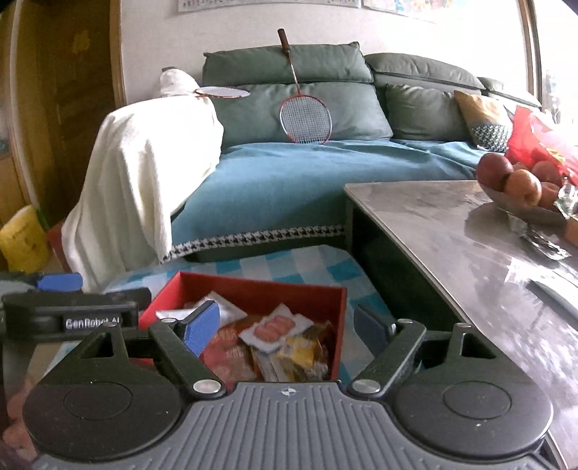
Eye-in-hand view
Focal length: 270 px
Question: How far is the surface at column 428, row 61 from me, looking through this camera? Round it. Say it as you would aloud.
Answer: one hundred six centimetres

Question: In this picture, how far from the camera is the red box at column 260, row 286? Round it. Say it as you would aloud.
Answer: thirty-eight centimetres

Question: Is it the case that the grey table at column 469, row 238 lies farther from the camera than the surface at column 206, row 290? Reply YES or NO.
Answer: NO

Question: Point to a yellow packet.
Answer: column 307, row 349

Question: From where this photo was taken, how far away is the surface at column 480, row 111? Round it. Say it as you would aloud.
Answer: ninety centimetres

